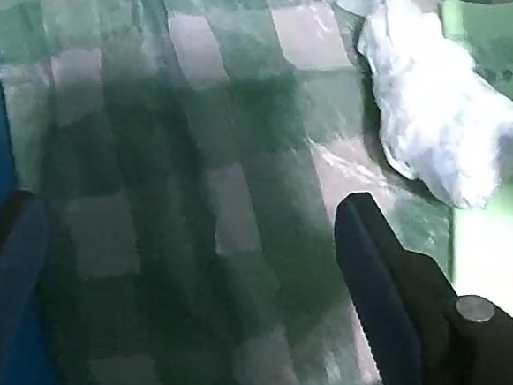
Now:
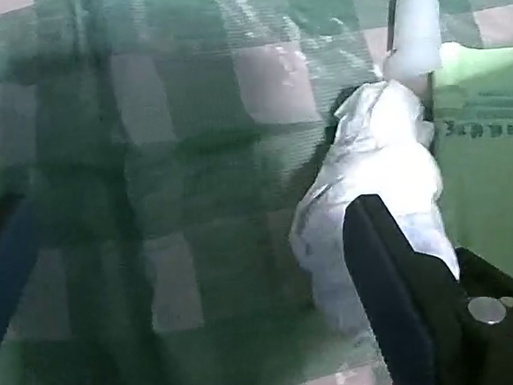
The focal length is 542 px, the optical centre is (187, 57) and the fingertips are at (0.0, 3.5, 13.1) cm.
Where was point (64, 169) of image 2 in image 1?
[129, 117]
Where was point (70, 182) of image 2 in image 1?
[134, 128]
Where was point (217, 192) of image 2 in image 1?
[267, 129]
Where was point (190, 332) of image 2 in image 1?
[249, 254]
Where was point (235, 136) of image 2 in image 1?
[280, 81]
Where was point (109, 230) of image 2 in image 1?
[171, 166]
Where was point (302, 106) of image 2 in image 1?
[336, 55]
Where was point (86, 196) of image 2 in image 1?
[150, 139]
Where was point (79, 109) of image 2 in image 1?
[142, 64]
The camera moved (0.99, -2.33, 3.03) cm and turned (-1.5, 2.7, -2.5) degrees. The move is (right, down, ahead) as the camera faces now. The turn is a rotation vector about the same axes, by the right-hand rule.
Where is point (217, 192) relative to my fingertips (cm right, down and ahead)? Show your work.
In image 1: (267, 129)
Lens distortion: small
Without the rotation = (267, 129) rotated by (1.5, -2.7, 2.5) degrees = (238, 117)
Shift in y = 117 - 192 = -75 px
Pixels from centre = 117 - 57 = 60 px
Depth = (focal length * move down - pixels from centre * move ahead) / shift = (542 * (-2.33) - 60 * 3.03) / (-75) = (-1262.86 - 181.8) / (-75) = -1444.66 / (-75) = 19.3 cm
Right of the camera = (x - centre x) * depth / focal length = (217 - 187) * 19.3 / 542 = 1.1 cm
Down from the camera = (y - centre y) * depth / focal length = (192 - 57) * 19.3 / 542 = 4.8 cm
Offset = (right, down, depth) - fingertips = (1.1, 4.8, 19.3) - (0.0, 3.5, 13.1) = (1.1, 1.3, 6.2) cm
If I closed now, would that point be between the fingertips? no
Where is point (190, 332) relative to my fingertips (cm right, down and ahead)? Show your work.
In image 1: (249, 254)
Lens distortion: too large to triangulate
Depth by eye ≈ 16.8 cm
Right of the camera ≈ 0.1 cm
Down from the camera ≈ 9.4 cm
Offset = (right, down, depth) - fingertips = (0.1, 9.4, 16.8) - (0.0, 3.5, 13.1) = (0.1, 5.9, 3.7) cm
If I closed now, would that point be between the fingertips? no
